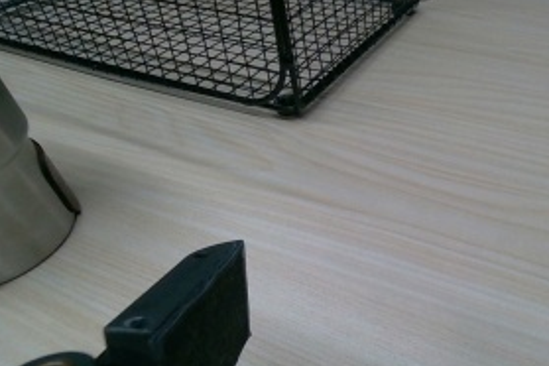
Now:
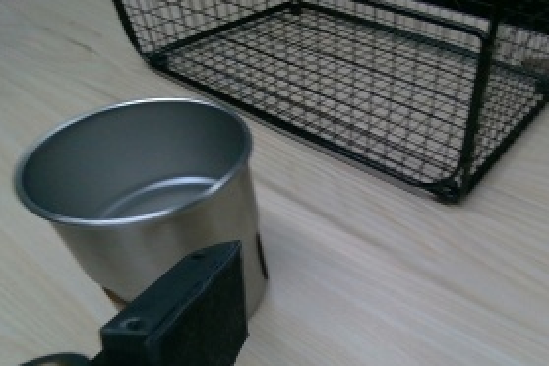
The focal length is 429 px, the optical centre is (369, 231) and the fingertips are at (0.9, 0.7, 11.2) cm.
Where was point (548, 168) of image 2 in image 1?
[398, 75]
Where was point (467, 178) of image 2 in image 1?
[300, 89]
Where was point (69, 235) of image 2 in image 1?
out of view
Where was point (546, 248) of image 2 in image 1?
[391, 143]
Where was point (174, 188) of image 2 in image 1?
out of view
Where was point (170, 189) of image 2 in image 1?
out of view
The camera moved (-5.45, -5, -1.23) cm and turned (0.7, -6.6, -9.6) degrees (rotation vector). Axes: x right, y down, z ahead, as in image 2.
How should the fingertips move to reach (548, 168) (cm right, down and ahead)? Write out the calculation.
Same point in image 1: (398, 75)
Lens distortion: small
Corrected for the turn = (398, 75) rotated by (-0.7, 6.6, 9.6) degrees = (474, 89)
Disparity in y = 89 - 168 = -79 px
Pixels from centre = 89 - 231 = -142 px
Depth = (focal length · move down - pixels from centre · move ahead) / disparity = (429 · (-5) - (-142) · (-1.23)) / (-79) = (-2145 - 174.66) / (-79) = -2319.66 / (-79) = 29.4 cm
Right of the camera = (x - centre x) · depth / focal length = (548 - 369) · 29.4 / 429 = 12.3 cm
Down from the camera = (y - centre y) · depth / focal length = (168 - 231) · 29.4 / 429 = -4.3 cm
Offset = (right, down, depth) - fingertips = (12.3, -4.3, 29.4) - (0.9, 0.7, 11.2) = (11.4, -5.0, 18.2) cm
Between the fingers? no
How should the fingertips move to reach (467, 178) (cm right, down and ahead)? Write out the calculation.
Same point in image 1: (300, 89)
Lens distortion: small
Corrected for the turn = (300, 89) rotated by (-0.7, 6.6, 9.6) degrees = (374, 91)
Disparity in x = 374 - 467 = -93 px
Pixels from centre = 374 - 369 = 5 px
Depth = (focal length · move right - pixels from centre · move ahead) / disparity = (429 · (-5.45) - 5 · (-1.23)) / (-93) = (-2338.05 - (-6.15)) / (-93) = -2331.9 / (-93) = 25.1 cm
Right of the camera = (x - centre x) · depth / focal length = (467 - 369) · 25.1 / 429 = 5.7 cm
Down from the camera = (y - centre y) · depth / focal length = (178 - 231) · 25.1 / 429 = -3.1 cm
Offset = (right, down, depth) - fingertips = (5.7, -3.1, 25.1) - (0.9, 0.7, 11.2) = (4.8, -3.8, 13.9) cm
Between the fingers? no
